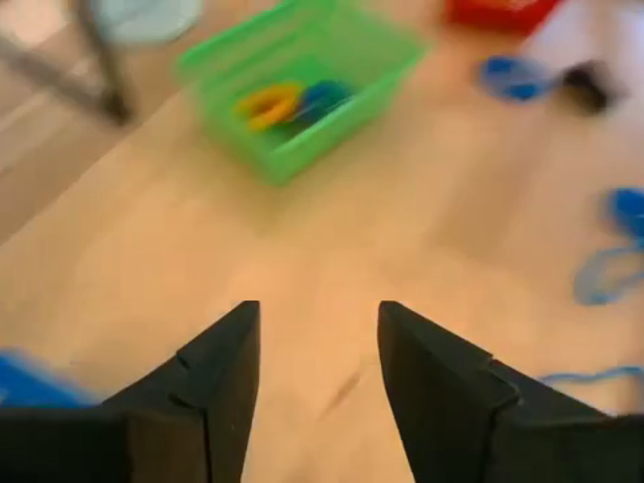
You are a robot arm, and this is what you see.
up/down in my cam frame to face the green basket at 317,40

Camera frame says up.

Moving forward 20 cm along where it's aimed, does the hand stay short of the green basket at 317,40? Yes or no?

Yes.

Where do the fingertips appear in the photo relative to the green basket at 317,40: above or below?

In the photo, the fingertips are below the green basket at 317,40.

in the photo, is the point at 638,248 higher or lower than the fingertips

The point at 638,248 is higher in the photo.

